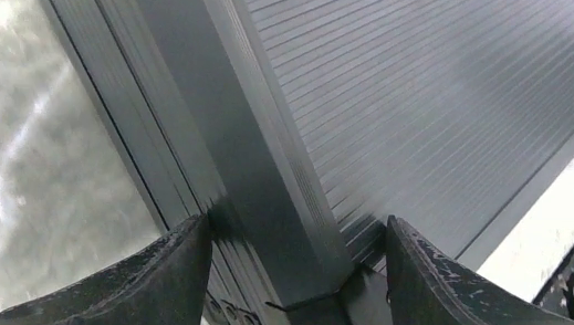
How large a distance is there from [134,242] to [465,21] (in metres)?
0.157

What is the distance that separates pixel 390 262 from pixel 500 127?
89mm

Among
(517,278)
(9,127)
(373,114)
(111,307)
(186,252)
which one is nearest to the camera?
(111,307)

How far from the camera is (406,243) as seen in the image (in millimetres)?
114

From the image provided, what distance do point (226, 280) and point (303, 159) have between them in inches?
2.03

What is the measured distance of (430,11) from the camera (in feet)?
0.533

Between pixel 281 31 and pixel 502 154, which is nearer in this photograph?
pixel 281 31

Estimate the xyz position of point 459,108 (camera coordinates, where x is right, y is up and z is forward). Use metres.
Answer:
(0.064, 0.020, 0.172)

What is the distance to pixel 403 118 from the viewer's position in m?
0.155

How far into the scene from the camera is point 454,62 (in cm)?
17.0

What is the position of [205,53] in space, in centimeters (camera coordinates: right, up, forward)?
(-1.9, 2.6, 11.4)

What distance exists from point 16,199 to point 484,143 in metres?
0.175

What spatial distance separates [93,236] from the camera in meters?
0.192

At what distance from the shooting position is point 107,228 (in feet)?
0.641

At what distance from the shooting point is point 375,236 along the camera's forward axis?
0.480ft

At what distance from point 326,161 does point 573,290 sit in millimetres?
399

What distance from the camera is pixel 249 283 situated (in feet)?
0.454

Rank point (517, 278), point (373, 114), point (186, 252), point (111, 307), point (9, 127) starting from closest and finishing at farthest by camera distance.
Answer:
point (111, 307) < point (186, 252) < point (373, 114) < point (9, 127) < point (517, 278)

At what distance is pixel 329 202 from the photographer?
13.6cm

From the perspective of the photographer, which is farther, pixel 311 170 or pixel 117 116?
pixel 117 116

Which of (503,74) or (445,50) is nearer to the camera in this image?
(445,50)

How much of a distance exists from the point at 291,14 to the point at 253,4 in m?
0.012

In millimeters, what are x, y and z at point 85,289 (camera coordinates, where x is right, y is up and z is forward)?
(-36, -23, 88)
